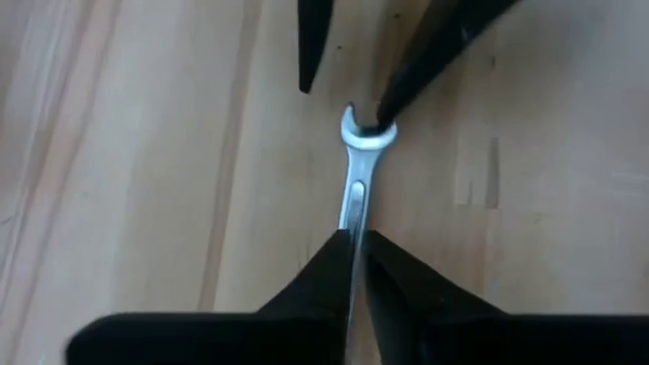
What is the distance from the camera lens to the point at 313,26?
0.344 feet

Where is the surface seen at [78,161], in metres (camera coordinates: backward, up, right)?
(-0.138, 0.009, -0.102)

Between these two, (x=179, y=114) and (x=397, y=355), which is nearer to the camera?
(x=397, y=355)

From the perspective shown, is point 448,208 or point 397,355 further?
point 448,208

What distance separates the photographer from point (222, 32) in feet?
0.461

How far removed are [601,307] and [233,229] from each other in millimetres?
140

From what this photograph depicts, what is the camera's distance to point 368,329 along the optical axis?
0.403 feet

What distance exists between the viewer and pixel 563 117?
0.422ft

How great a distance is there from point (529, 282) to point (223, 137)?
13.0 centimetres

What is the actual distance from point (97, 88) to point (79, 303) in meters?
0.089

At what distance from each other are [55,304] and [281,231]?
96mm

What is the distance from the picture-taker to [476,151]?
129 mm

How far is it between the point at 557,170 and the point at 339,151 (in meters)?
0.084

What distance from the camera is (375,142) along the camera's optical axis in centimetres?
13.0

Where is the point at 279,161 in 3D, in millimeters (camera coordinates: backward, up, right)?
(-133, 8, -18)

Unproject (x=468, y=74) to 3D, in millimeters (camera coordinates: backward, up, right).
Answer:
(-132, 43, 58)

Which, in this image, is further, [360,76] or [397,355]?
[360,76]

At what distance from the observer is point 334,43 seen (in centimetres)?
13.7

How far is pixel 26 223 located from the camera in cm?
13.6

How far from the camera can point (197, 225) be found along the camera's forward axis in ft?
0.433

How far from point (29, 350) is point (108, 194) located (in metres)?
0.067
